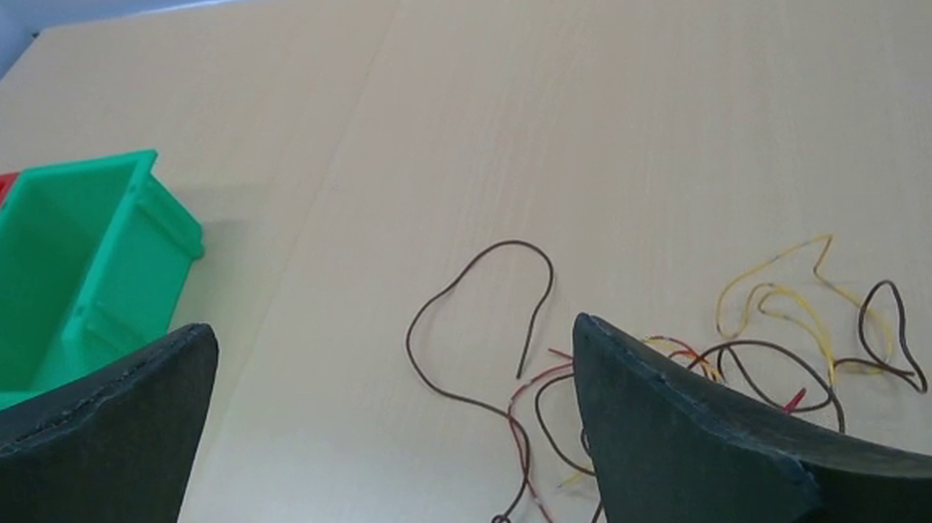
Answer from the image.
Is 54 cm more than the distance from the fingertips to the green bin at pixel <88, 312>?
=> Yes
